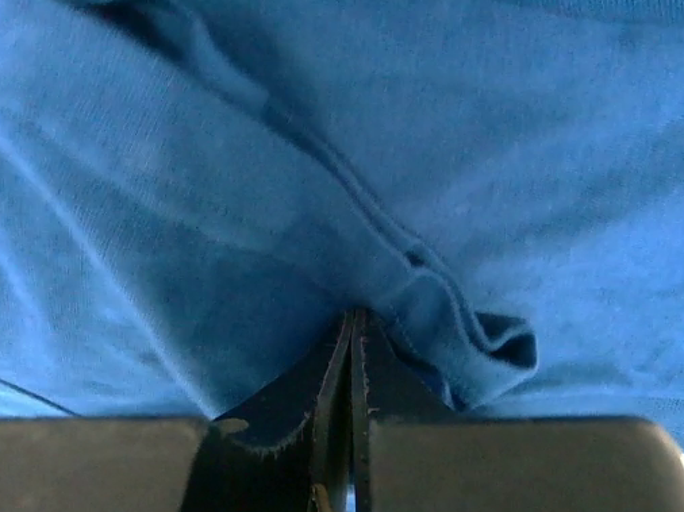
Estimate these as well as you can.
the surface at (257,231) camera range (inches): 5
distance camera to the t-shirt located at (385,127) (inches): 5
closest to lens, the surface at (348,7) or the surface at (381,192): surface at (348,7)
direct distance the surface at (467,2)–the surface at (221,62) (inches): 2
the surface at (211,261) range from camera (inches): 5
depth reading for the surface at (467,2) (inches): 4
